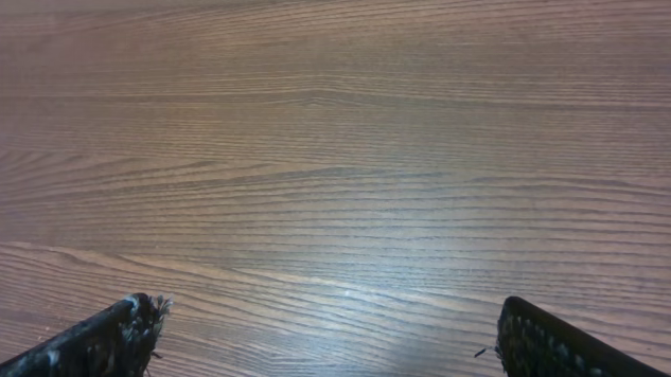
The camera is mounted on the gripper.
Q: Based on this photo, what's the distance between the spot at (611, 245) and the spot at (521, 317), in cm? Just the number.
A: 30.4
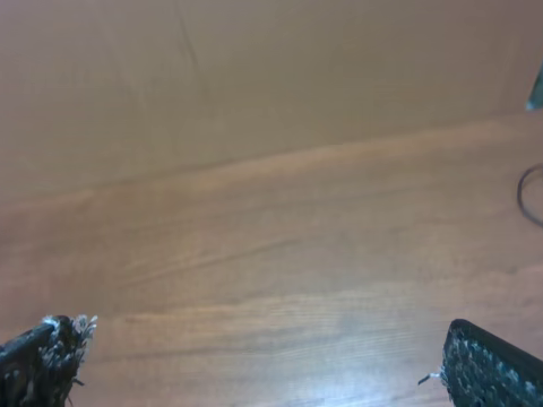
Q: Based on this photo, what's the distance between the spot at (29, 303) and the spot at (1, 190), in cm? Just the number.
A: 38.6
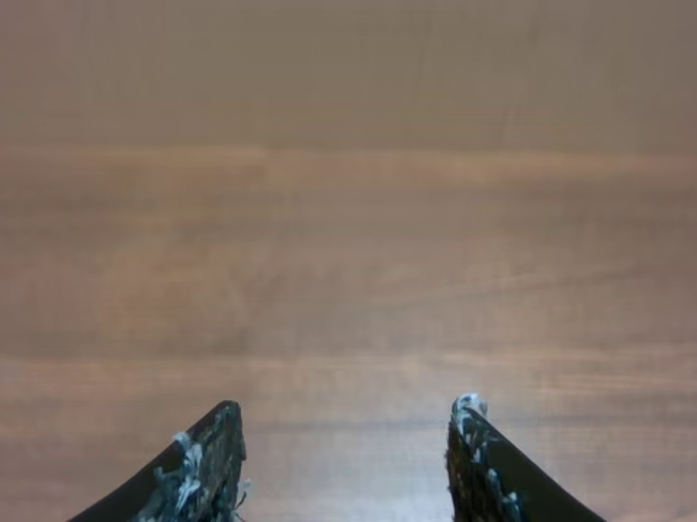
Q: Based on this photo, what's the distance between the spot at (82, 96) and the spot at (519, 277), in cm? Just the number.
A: 64.8
